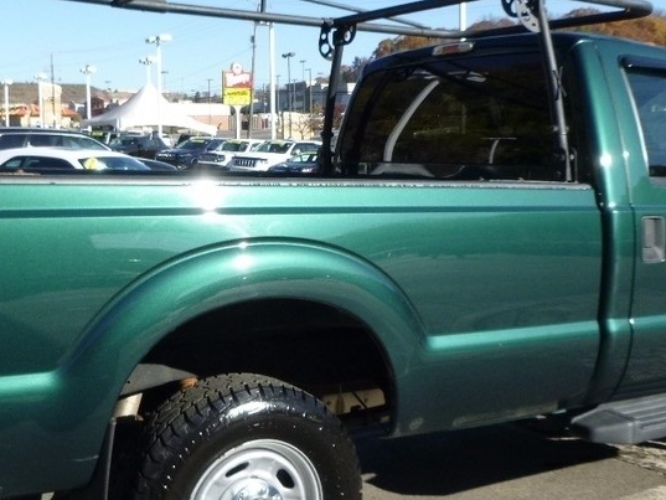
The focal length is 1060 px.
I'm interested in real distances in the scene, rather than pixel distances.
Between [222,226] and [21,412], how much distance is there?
79 centimetres

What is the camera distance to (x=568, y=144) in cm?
431

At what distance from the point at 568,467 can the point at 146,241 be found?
3.01 metres

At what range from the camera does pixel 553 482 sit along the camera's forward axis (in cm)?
510

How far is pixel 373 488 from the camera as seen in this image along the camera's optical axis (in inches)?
196

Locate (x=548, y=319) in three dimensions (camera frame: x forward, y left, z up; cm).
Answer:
(402, -81, -26)

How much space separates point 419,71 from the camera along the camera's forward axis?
5.33 metres

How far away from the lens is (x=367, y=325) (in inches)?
139

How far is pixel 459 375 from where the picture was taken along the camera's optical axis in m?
3.81

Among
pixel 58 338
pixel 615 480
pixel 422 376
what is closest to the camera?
pixel 58 338

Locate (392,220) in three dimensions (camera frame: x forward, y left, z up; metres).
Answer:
(3.58, -0.20, 0.10)

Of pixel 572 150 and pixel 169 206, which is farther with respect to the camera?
pixel 572 150

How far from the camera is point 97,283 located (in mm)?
3042

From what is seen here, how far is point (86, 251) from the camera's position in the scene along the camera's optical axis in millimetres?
3021

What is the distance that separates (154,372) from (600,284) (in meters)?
1.80

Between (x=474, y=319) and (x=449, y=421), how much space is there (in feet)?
1.30

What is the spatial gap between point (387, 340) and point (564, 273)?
856 millimetres

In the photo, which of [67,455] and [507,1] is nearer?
[67,455]

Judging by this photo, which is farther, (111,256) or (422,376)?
(422,376)

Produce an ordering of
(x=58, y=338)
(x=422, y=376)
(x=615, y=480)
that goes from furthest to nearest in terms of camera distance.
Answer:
1. (x=615, y=480)
2. (x=422, y=376)
3. (x=58, y=338)

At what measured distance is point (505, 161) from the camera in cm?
475

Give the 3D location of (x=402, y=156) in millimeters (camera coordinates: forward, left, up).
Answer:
(5412, -354, 476)

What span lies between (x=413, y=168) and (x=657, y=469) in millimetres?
1930
